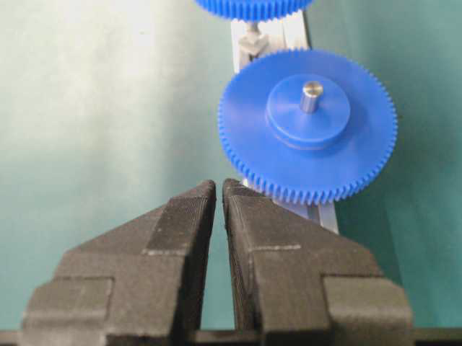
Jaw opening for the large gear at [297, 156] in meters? 0.118
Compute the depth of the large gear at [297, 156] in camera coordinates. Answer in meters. 0.302
